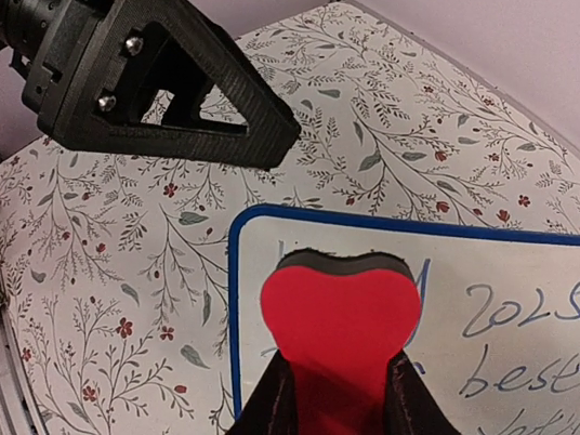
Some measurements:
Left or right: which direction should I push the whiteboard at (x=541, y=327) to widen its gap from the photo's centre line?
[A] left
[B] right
B
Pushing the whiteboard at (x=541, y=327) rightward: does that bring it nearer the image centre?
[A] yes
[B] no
B
